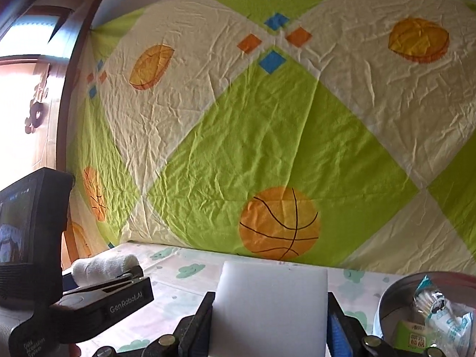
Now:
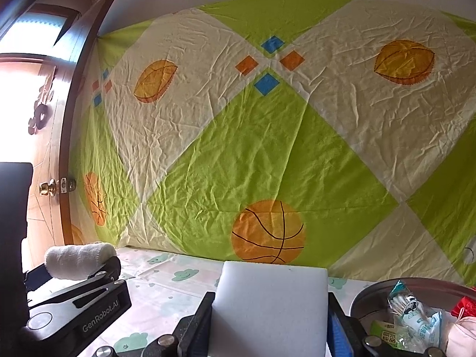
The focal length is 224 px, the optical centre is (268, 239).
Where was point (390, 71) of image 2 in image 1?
[405, 49]
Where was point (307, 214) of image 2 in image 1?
[321, 201]
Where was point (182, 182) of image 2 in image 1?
[184, 171]
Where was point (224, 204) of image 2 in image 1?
[230, 192]
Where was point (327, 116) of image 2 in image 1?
[340, 95]
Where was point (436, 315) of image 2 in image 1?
[467, 315]
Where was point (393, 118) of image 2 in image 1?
[412, 98]
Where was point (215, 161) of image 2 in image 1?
[219, 147]
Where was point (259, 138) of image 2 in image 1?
[266, 119]
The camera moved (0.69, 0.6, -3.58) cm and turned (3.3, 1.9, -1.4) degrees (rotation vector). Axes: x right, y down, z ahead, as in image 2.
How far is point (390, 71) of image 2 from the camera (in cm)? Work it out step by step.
Same point in image 1: (405, 49)
Lens distortion: too large to triangulate
Depth ≈ 27.8 cm
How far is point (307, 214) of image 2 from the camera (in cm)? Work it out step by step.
Same point in image 1: (321, 201)
Lens distortion: small
With the camera's turn undone = (321, 201) rotated by (-3.3, -1.9, 1.4) degrees = (314, 216)
Disparity in x = 314 − 307 = 7 px, too small to triangulate
Depth ≈ 39.5 cm
